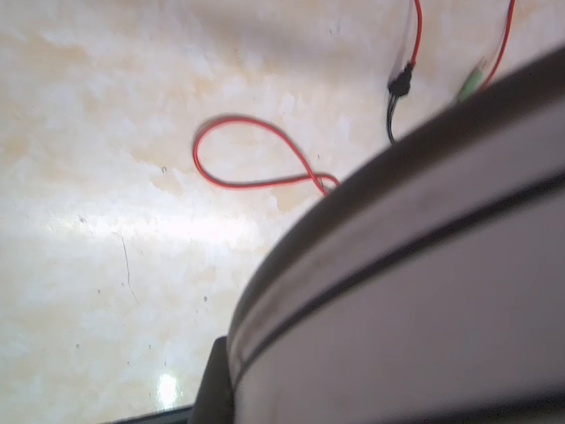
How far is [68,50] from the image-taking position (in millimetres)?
184

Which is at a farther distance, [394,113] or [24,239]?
[394,113]

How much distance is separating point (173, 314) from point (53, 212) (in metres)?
0.134

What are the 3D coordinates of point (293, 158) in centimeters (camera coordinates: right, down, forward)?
(0.9, -4.6, 30.2)

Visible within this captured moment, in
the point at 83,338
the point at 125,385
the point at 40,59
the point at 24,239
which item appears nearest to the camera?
the point at 40,59

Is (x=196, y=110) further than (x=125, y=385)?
No

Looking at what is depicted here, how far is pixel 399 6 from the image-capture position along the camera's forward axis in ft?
0.956

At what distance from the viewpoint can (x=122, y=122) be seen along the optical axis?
0.217 m

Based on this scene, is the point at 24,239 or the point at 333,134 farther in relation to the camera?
the point at 333,134

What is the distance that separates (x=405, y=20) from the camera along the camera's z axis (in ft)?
0.988

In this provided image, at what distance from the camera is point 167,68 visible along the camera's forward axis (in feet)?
0.711

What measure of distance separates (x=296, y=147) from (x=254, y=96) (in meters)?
0.061

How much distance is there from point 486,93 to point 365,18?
251mm

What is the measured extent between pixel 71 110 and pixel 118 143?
0.115 feet

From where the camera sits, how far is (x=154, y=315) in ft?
0.977

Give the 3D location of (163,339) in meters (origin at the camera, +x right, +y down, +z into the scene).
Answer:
(-0.108, 0.104, 0.313)

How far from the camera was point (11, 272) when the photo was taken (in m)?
0.222

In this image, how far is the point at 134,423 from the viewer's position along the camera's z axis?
13.26 inches

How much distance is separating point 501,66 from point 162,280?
1.347ft

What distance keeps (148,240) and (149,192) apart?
0.039 meters

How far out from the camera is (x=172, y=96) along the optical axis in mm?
226

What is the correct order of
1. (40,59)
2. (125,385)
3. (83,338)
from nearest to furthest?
(40,59) < (83,338) < (125,385)

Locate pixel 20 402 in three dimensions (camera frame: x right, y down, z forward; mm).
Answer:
(-207, 139, 268)
